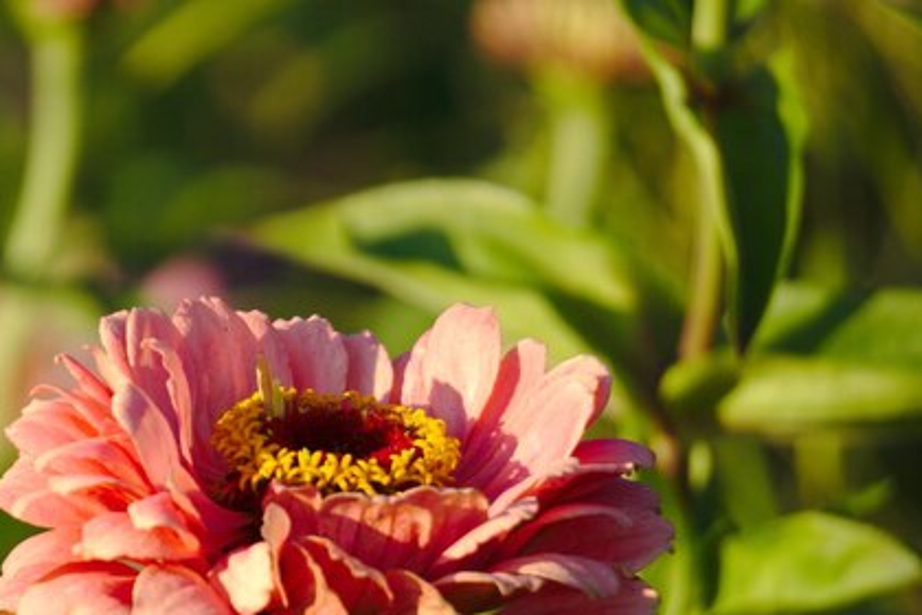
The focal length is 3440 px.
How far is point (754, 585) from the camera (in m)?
0.43
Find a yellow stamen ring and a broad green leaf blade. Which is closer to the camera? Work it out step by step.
Yellow stamen ring: at (325, 464), depth: about 34.9 cm
Broad green leaf blade: at (490, 264), depth: about 45.0 cm
Depths: 34.9 < 45.0
Closer: yellow stamen ring
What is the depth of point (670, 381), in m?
0.43
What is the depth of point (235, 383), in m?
0.37
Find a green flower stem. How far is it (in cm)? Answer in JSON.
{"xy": [14, 304], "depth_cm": 58.0}
